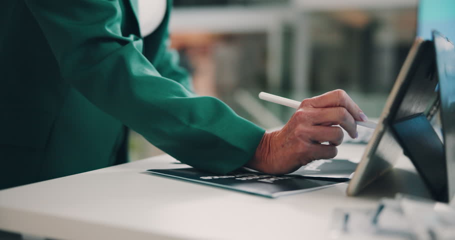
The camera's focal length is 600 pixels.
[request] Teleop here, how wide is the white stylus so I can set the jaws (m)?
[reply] 0.008 metres.
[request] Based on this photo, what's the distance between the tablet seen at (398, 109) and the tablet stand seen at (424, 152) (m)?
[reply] 0.097 metres.
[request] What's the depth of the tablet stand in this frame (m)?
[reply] 0.739 metres.
